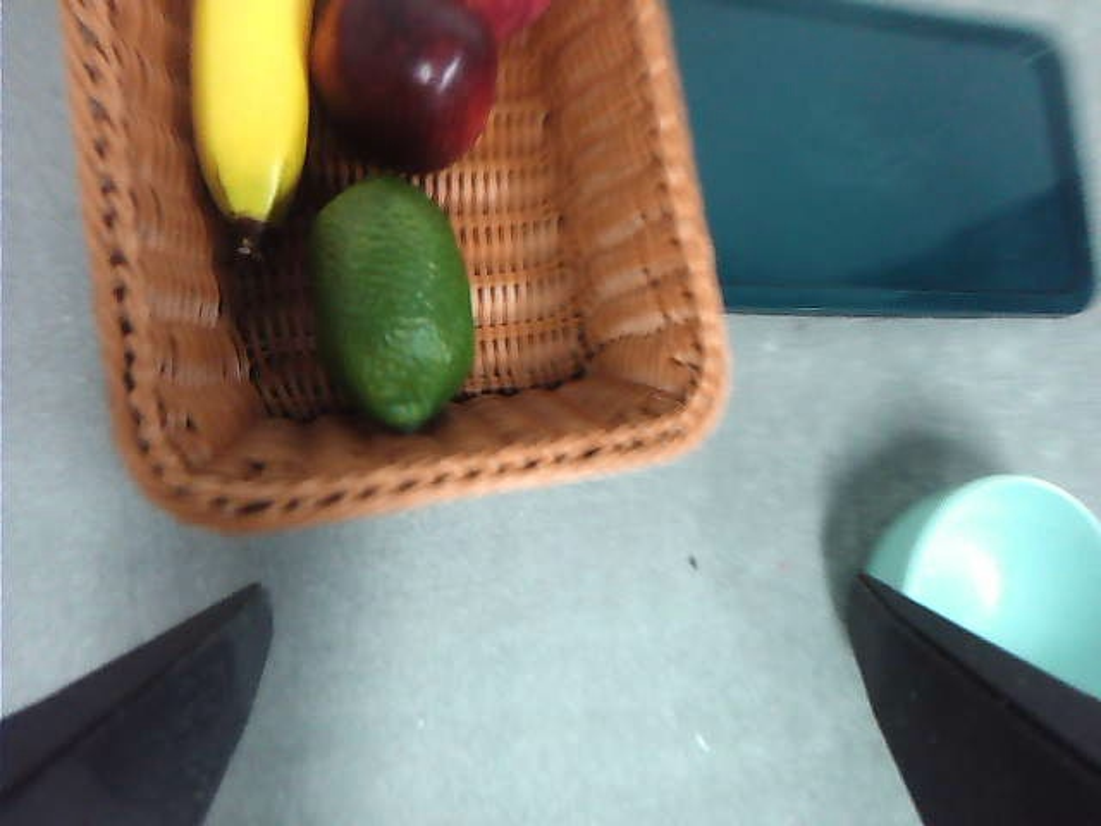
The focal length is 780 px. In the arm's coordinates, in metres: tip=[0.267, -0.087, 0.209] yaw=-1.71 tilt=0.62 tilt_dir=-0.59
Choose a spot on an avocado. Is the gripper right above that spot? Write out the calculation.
Avocado: pixel (393, 302)
Spot straight below the gripper: (421, 582)
Offset right in the image ≈ -0.020 m
Offset up in the image ≈ 0.089 m
Image right, in the arm's axes = (cos(yaw), sin(yaw)) = (cos(-1.71), sin(-1.71)) = (-0.139, -0.990)
Image up, in the arm's axes = (-sin(yaw), cos(yaw)) = (0.990, -0.139)
Move = offset right × image right + offset up × image up = -0.020 × (-0.139, -0.990) + 0.089 × (0.990, -0.139) = (0.091, 0.007) m
New position = tip + move = (0.267, -0.087) + (0.091, 0.007) = (0.358, -0.080) m
Distance to move = √(0.091² + 0.007²) = 0.091 m
Lined up (within 0.02 m)? 0.091 ≥ 0.02, so no
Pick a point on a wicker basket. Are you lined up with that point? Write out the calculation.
Wicker basket: pixel (675, 329)
Spot straight below the gripper: (421, 582)
Offset right in the image ≈ 0.083 m
Offset up in the image ≈ 0.091 m
Image right, in the arm's axes = (cos(yaw), sin(yaw)) = (cos(-1.71), sin(-1.71)) = (-0.139, -0.990)
Image up, in the arm's axes = (-sin(yaw), cos(yaw)) = (0.990, -0.139)
Move = offset right × image right + offset up × image up = 0.083 × (-0.139, -0.990) + 0.091 × (0.990, -0.139) = (0.079, -0.095) m
New position = tip + move = (0.267, -0.087) + (0.079, -0.095) = (0.346, -0.182) m
Distance to move = √(0.079² + (-0.095)²) = 0.124 m
Lined up (within 0.02 m)? 0.124 ≥ 0.02, so no
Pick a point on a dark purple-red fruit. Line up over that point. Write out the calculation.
Dark purple-red fruit: pixel (405, 78)
Spot straight below the gripper: (421, 582)
Offset right in the image ≈ -0.019 m
Offset up in the image ≈ 0.163 m
Image right, in the arm's axes = (cos(yaw), sin(yaw)) = (cos(-1.71), sin(-1.71)) = (-0.139, -0.990)
Image up, in the arm's axes = (-sin(yaw), cos(yaw)) = (0.990, -0.139)
Move = offset right × image right + offset up × image up = -0.019 × (-0.139, -0.990) + 0.163 × (0.990, -0.139) = (0.164, -0.004) m
New position = tip + move = (0.267, -0.087) + (0.164, -0.004) = (0.431, -0.091) m
Distance to move = √(0.164² + (-0.004)²) = 0.164 m
Already lined up (within 0.02 m)? 0.164 ≥ 0.02, so no
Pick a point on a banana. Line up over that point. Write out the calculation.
Banana: pixel (252, 95)
Spot straight below the gripper: (421, 582)
Offset right in the image ≈ -0.067 m
Offset up in the image ≈ 0.159 m
Image right, in the arm's axes = (cos(yaw), sin(yaw)) = (cos(-1.71), sin(-1.71)) = (-0.139, -0.990)
Image up, in the arm's axes = (-sin(yaw), cos(yaw)) = (0.990, -0.139)
Move = offset right × image right + offset up × image up = -0.067 × (-0.139, -0.990) + 0.159 × (0.990, -0.139) = (0.167, 0.044) m
New position = tip + move = (0.267, -0.087) + (0.167, 0.044) = (0.434, -0.043) m
Distance to move = √(0.167² + 0.044²) = 0.173 m
Already lined up (within 0.02 m)? 0.173 ≥ 0.02, so no
